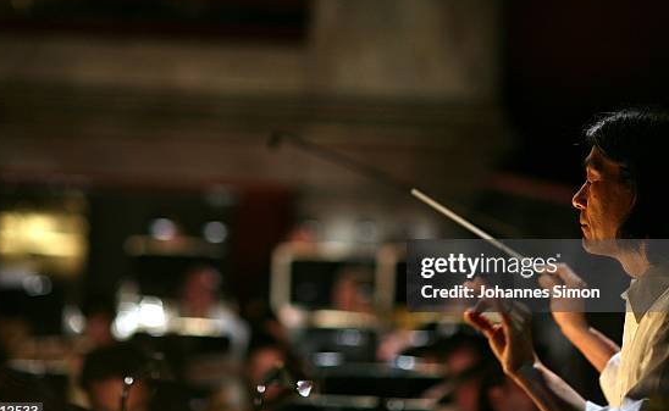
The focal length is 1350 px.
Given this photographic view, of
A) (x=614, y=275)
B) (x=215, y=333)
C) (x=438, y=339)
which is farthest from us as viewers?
(x=215, y=333)

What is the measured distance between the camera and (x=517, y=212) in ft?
30.0

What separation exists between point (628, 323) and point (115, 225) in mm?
11291

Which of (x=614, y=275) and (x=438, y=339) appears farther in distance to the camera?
(x=438, y=339)

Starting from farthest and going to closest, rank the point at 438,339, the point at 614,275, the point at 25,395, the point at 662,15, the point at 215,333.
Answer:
the point at 662,15 > the point at 215,333 > the point at 438,339 > the point at 25,395 > the point at 614,275

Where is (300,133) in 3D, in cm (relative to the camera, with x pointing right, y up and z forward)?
(-29, 62, 1160)

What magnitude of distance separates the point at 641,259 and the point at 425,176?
28.3 ft

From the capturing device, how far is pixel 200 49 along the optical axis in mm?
12138

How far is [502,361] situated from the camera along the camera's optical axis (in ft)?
11.4

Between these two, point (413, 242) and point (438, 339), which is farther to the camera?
point (438, 339)

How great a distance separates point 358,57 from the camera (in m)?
11.9

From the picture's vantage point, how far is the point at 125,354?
19.5 feet

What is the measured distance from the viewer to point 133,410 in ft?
16.8

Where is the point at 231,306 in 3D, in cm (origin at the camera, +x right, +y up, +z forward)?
(-98, -96, 1287)

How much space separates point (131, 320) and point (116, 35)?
8.46 ft

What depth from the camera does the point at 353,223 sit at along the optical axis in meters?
13.7

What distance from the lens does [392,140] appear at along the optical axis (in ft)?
38.7

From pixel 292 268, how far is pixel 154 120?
2257 mm

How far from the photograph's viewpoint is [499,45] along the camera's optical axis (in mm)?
12160

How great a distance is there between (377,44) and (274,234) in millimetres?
2642

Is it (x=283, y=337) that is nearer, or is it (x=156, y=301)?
(x=283, y=337)

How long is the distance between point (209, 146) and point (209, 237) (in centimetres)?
222

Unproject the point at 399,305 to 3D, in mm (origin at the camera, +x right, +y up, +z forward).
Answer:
(549, -841, 11370)
